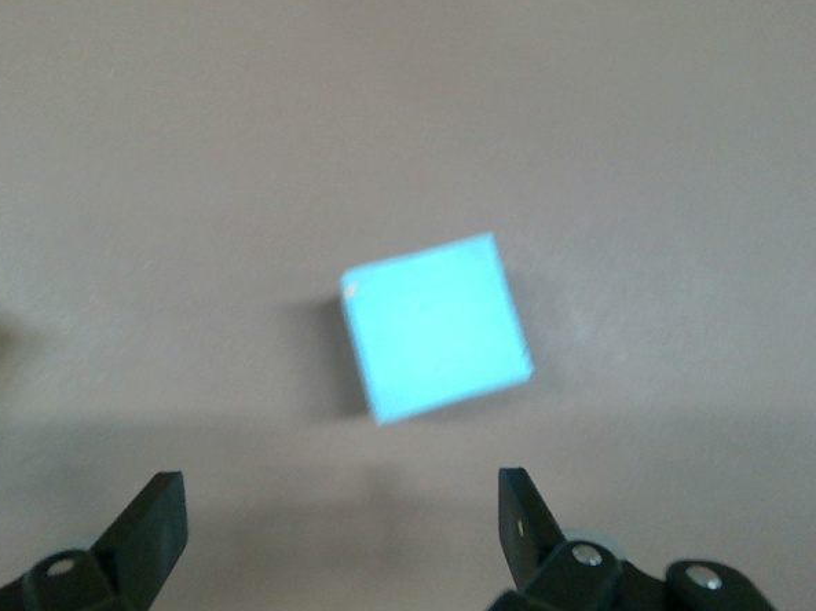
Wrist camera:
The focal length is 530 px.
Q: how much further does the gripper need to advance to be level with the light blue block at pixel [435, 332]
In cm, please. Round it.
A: 5 centimetres
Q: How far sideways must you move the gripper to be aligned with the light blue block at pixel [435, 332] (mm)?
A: 33 millimetres to the right
